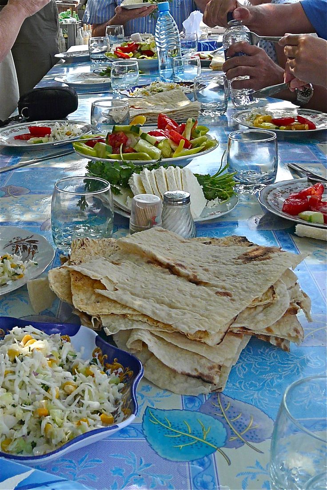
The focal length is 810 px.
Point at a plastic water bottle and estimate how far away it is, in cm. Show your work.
Location: (227, 41)
Endpoints: (233, 20), (242, 107)
Size in the image = √((242 - 233)² + (107 - 20)²) = 87 px
Physical size ≈ 20.0 cm
Distance = focal length × physical size / size in the image = 810 × 20.0 / 87 = 186.2 cm
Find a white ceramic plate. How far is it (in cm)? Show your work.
Location: (152, 161)
Endpoints: (78, 154), (216, 147)
Size in the image = √((216 - 78)² + (154 - 147)²) = 138 px
Physical size ≈ 22.4 cm
Distance = focal length × physical size / size in the image = 810 × 22.4 / 138 = 131.5 cm
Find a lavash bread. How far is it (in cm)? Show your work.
Location: (185, 302)
Endpoints: (49, 282), (308, 316)
Size in the image = √((308 - 49)² + (316 - 282)²) = 261 px
Physical size ≈ 28.3 cm
Distance = focal length × physical size / size in the image = 810 × 28.3 / 261 = 87.8 cm
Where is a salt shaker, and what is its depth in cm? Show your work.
Location: (178, 213)
Endpoints: (171, 191), (185, 237)
Size in the image = √((185 - 171)² + (237 - 191)²) = 48 px
Physical size ≈ 6.4 cm
Distance = focal length × physical size / size in the image = 810 × 6.4 / 48 = 108.0 cm
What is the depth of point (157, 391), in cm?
83.7
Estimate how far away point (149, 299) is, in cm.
87.1
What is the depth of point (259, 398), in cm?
82.7
